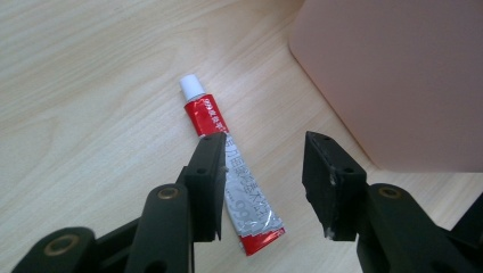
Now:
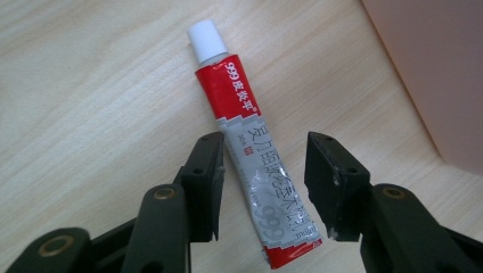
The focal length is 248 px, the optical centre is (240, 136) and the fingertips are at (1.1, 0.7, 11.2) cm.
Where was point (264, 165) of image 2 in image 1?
[233, 167]
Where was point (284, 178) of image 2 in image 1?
[248, 176]
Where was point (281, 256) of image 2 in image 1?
[253, 243]
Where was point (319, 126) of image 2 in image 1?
[276, 143]
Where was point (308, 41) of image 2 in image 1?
[262, 86]
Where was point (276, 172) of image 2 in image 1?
[242, 172]
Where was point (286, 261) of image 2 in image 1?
[258, 247]
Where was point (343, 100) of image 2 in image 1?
[292, 124]
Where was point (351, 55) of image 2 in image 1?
[294, 93]
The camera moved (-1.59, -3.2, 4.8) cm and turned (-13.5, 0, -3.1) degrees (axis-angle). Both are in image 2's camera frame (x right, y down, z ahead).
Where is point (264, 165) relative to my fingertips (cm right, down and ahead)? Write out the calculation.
Match in image 1: (233, 167)
Lens distortion: small
With the camera's turn undone = (233, 167) rotated by (13.5, 0, 3.1) degrees = (233, 108)
Shift in y = 108 - 165 = -57 px
Pixels from centre = 108 - 136 = -28 px
Depth = (focal length * move down - pixels from centre * move ahead) / shift = (248 * (-3.2) - (-28) * 4.8) / (-57) = (-793.6 - (-134.4)) / (-57) = -659.2 / (-57) = 11.6 cm
Right of the camera = (x - centre x) * depth / focal length = (264 - 240) * 11.6 / 248 = 1.1 cm
Down from the camera = (y - centre y) * depth / focal length = (165 - 136) * 11.6 / 248 = 1.4 cm
From the fingertips = (right, down, depth) - fingertips = (1.1, 1.4, 11.6) - (1.1, 0.7, 11.2) = (0.0, 0.7, 0.4) cm
Between the fingers? yes
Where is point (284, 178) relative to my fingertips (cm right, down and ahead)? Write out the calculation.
Match in image 1: (248, 176)
Lens distortion: small
With the camera's turn undone = (248, 176) rotated by (13.5, 0, 3.1) degrees = (247, 118)
Shift in y = 118 - 178 = -60 px
Pixels from centre = 118 - 136 = -18 px
Depth = (focal length * move down - pixels from centre * move ahead) / shift = (248 * (-3.2) - (-18) * 4.8) / (-60) = (-793.6 - (-86.4)) / (-60) = -707.2 / (-60) = 11.8 cm
Right of the camera = (x - centre x) * depth / focal length = (284 - 240) * 11.8 / 248 = 2.1 cm
Down from the camera = (y - centre y) * depth / focal length = (178 - 136) * 11.8 / 248 = 2.0 cm
From the fingertips = (right, down, depth) - fingertips = (2.1, 2.0, 11.8) - (1.1, 0.7, 11.2) = (1.0, 1.3, 0.6) cm
Between the fingers? maybe
